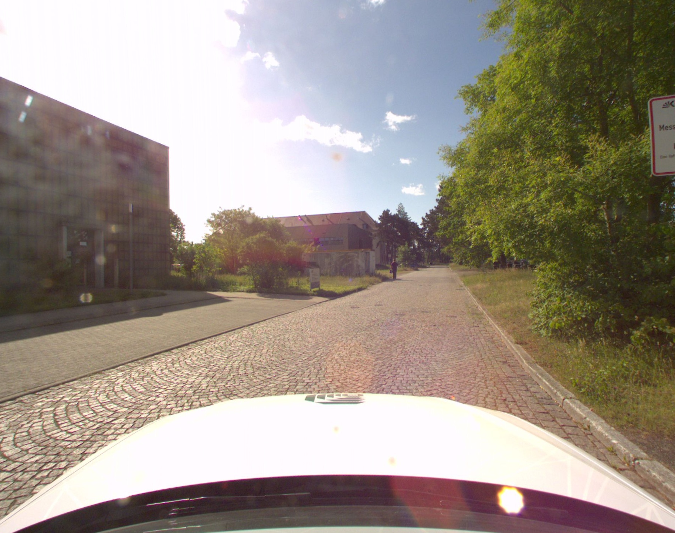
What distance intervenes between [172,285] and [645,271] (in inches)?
796

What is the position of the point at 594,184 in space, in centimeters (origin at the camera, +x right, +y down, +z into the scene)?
(378, -119, 535)

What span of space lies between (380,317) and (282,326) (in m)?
2.72

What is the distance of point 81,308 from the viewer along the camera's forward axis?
11.6 meters

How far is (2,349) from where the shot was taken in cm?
618

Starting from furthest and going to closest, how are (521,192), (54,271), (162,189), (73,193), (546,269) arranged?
(162,189) > (73,193) > (54,271) > (546,269) > (521,192)

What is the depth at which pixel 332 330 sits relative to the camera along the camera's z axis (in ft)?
26.3

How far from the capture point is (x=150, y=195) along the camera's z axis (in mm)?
24957

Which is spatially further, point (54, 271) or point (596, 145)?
point (54, 271)

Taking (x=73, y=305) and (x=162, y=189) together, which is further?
(x=162, y=189)

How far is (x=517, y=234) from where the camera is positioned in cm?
642

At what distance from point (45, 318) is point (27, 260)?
27.0 feet

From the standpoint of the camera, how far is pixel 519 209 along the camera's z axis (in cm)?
583

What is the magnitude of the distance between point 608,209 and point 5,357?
11.1m

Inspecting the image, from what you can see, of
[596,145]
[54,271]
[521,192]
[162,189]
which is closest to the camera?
[596,145]

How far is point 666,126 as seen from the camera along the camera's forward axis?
3494 millimetres

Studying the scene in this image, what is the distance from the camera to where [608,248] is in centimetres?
694

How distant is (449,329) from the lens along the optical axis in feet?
26.2

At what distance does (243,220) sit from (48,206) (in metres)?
17.3

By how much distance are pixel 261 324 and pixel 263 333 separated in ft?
4.40

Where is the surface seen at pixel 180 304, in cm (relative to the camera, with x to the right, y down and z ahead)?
(-570, 135, 1284)

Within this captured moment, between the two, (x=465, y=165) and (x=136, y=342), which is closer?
(x=136, y=342)

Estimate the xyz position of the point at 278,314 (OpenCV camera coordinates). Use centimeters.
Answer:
(-179, 144, 1084)
